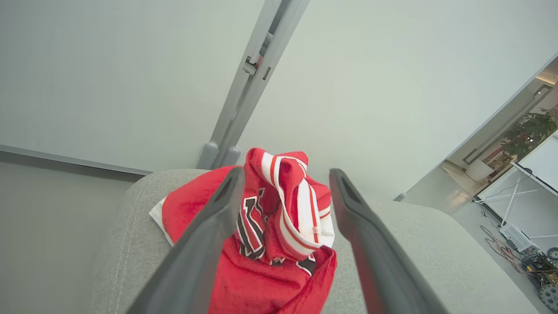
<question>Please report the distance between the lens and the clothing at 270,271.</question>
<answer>The range from the camera to the clothing at 270,271 is 19.9 cm.</answer>
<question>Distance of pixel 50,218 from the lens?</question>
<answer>The camera sees pixel 50,218 at a depth of 48.1 cm.</answer>
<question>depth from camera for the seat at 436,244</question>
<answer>The camera is separated from the seat at 436,244 by 55.4 cm.</answer>
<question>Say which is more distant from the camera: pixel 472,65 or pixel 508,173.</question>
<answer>As for pixel 472,65 and pixel 508,173, the farther away is pixel 508,173.</answer>
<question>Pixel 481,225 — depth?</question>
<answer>Relative to the camera, pixel 481,225 sits at a depth of 231.5 cm.</answer>
